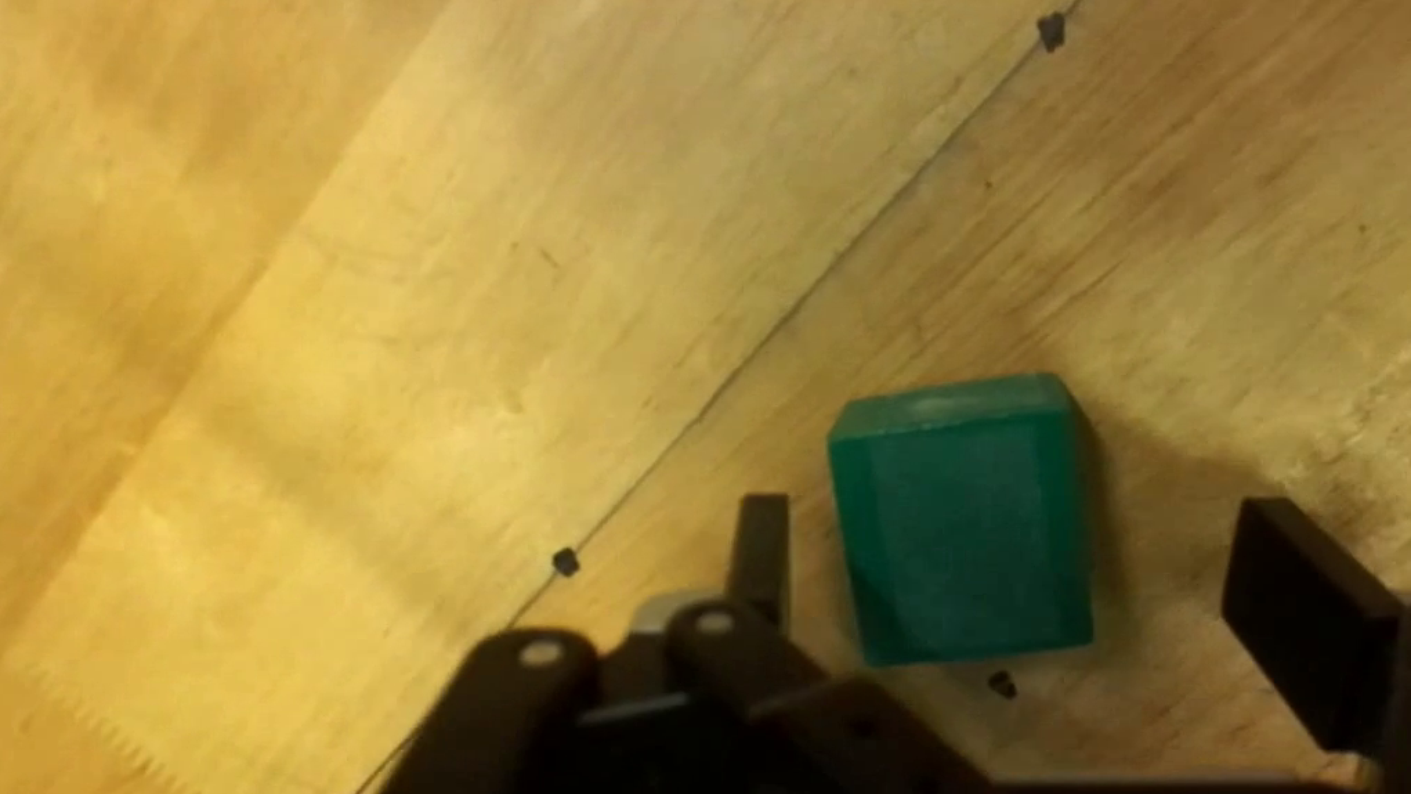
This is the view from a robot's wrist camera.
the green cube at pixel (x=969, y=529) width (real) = 3.6 cm
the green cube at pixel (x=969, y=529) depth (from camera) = 14.6 cm
